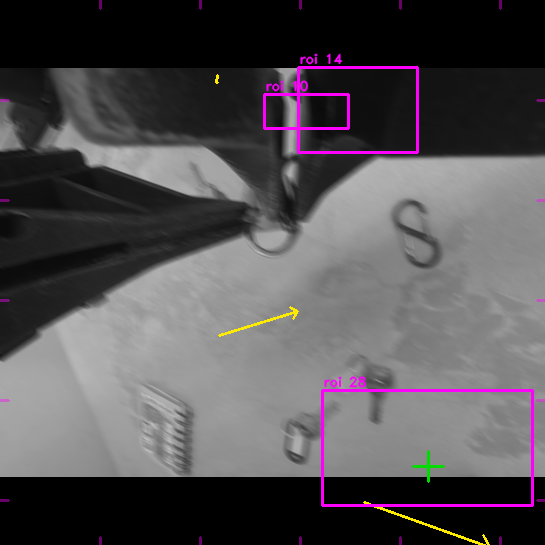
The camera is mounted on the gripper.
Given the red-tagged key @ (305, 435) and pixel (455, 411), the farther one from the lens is the red-tagged key @ (305, 435).
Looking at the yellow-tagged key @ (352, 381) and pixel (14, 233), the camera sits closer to pixel (14, 233).
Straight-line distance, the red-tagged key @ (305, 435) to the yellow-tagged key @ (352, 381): 0.082 m.
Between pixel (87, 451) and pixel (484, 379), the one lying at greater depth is pixel (87, 451).
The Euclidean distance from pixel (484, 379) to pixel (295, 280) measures 0.163 m.
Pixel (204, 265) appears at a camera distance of 0.356 m.
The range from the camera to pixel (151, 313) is 0.414 m.
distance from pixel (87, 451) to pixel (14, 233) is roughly 0.551 m
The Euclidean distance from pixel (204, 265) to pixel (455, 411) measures 0.262 m.
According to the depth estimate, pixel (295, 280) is 0.303 m from the camera.
